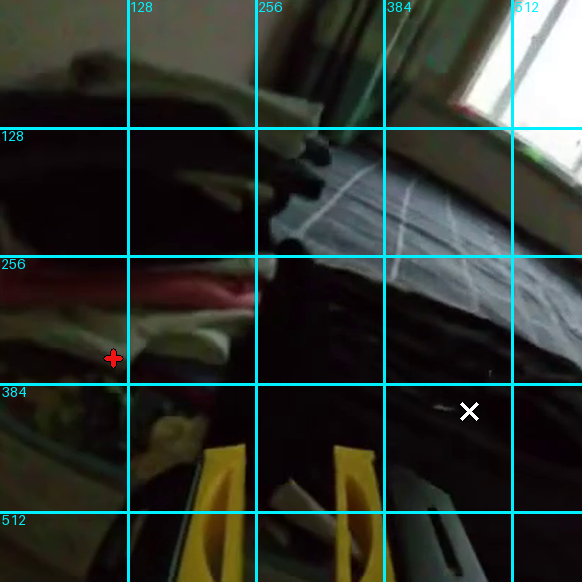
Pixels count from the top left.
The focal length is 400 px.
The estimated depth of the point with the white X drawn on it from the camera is 638 mm.
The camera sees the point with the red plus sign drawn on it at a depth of 437 mm.
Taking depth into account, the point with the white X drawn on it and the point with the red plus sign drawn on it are 567 mm apart.
